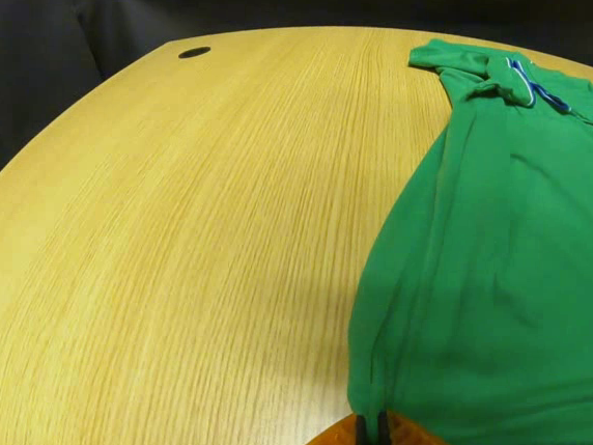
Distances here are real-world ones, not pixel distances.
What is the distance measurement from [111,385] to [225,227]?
0.118 metres

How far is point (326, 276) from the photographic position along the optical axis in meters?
0.159

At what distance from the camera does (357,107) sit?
259 mm

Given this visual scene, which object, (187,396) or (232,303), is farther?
(232,303)

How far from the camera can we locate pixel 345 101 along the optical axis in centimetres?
26.8

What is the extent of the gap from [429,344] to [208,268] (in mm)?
118

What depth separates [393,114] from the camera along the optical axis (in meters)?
0.247

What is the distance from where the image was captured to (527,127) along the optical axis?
0.218m

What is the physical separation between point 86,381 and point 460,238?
22.1 centimetres

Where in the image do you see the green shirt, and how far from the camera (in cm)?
[546,282], 13.2 cm

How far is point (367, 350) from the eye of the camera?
129mm

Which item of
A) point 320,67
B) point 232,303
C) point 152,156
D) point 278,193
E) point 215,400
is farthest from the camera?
point 320,67

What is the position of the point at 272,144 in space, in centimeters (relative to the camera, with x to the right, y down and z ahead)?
(-1.9, -6.4, 23.4)

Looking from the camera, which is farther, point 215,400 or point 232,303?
point 232,303

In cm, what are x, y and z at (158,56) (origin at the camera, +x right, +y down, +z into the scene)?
(-25.1, -32.9, 47.3)

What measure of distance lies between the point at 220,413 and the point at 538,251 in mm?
186

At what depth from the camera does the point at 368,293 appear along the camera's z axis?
0.146m

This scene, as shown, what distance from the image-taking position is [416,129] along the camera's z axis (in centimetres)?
23.1
